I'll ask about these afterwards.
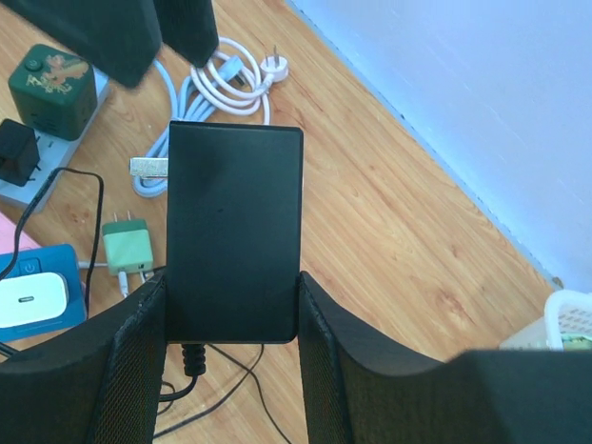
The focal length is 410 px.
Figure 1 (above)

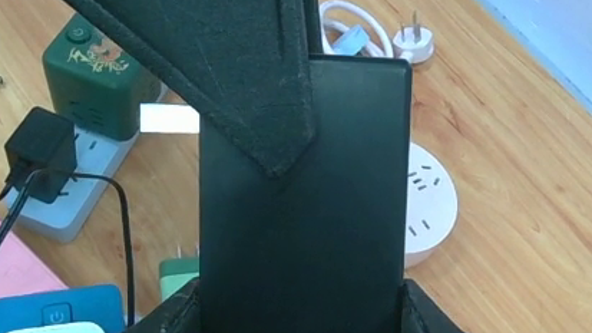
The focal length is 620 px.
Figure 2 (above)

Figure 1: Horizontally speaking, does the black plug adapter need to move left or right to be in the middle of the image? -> right
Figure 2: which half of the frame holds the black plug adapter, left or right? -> left
